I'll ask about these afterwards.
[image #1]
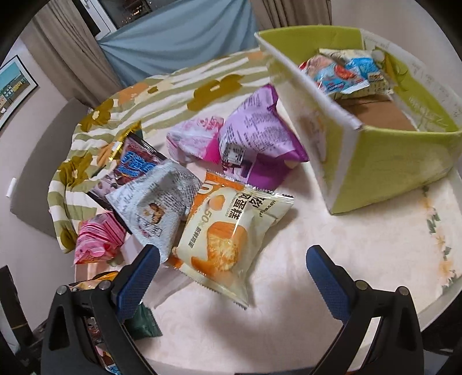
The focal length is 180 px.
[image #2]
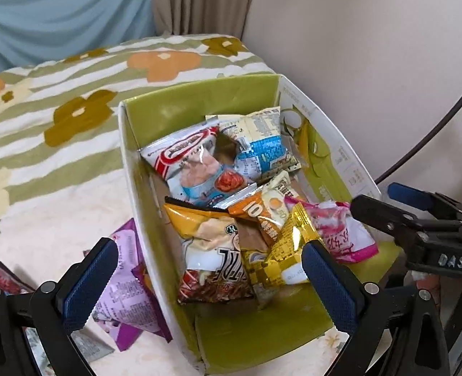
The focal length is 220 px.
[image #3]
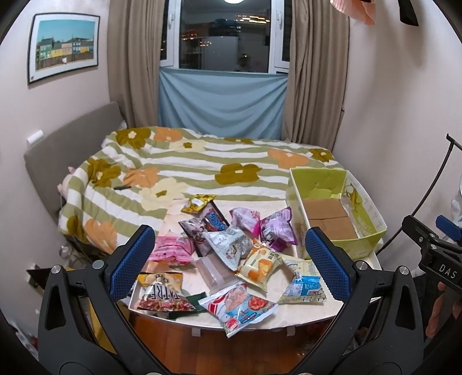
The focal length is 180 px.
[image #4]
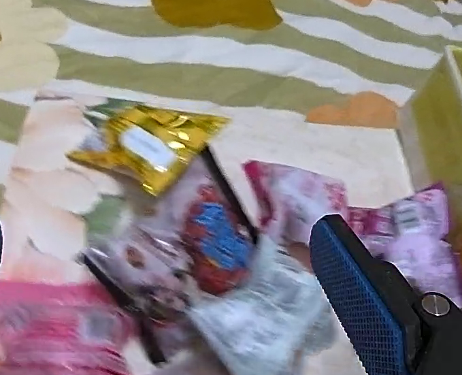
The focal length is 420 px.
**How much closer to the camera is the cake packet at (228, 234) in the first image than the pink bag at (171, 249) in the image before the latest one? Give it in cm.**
22.6 cm

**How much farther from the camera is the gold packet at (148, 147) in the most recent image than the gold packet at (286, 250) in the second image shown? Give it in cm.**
8.5 cm

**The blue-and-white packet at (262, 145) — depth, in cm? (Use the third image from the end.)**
28.3 cm

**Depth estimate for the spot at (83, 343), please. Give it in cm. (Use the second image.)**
17.1 cm

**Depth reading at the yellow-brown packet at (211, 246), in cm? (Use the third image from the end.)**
20.4 cm

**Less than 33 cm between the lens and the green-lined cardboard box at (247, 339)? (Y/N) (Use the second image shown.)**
Y

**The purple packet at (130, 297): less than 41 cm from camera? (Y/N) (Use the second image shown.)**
Y

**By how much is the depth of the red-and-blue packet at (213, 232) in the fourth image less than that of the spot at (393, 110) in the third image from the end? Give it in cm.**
29.1 cm

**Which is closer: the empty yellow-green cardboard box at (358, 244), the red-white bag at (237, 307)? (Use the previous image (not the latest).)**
The red-white bag

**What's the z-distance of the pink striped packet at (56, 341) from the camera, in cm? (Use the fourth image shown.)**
22.2 cm

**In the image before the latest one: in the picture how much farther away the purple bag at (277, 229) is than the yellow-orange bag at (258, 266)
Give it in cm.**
6.5 cm

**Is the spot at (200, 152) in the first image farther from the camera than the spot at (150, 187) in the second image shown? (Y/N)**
N

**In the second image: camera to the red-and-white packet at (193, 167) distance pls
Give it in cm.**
25.8 cm

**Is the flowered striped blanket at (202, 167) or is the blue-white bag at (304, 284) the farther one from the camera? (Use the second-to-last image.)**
The flowered striped blanket

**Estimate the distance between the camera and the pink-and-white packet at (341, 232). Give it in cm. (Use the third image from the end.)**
21.6 cm

